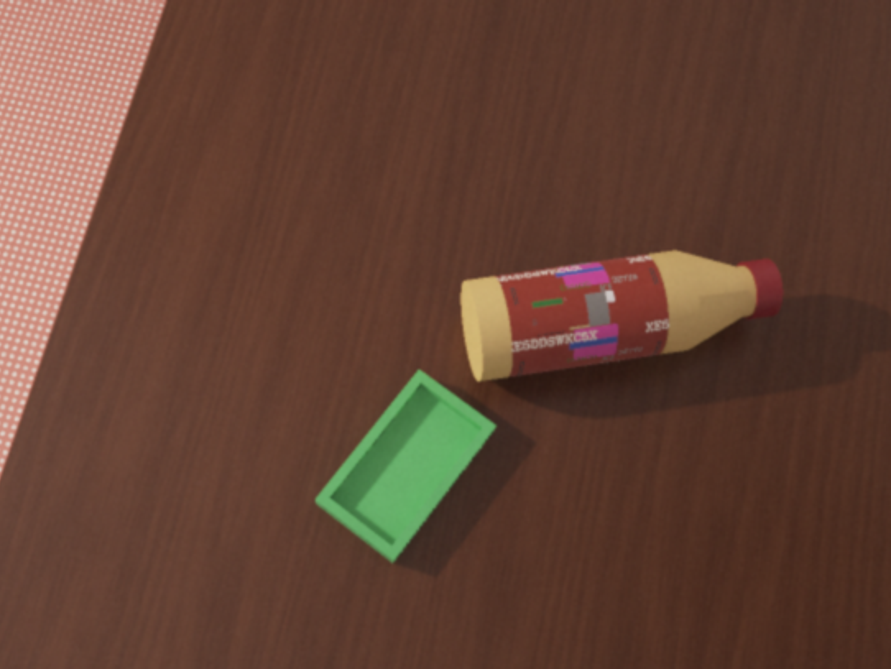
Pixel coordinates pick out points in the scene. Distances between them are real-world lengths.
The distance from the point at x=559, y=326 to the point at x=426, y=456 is 9.5 cm.
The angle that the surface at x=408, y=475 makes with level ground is 0 degrees.
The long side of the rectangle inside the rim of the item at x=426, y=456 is 7.6 cm.
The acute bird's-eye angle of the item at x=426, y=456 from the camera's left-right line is 54 degrees.
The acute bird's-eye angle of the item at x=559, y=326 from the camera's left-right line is 10 degrees.
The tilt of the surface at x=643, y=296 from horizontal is 9 degrees.
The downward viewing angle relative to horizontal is 70 degrees.
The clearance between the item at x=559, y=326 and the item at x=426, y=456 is 1.3 cm.
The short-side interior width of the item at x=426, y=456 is 3.9 cm.
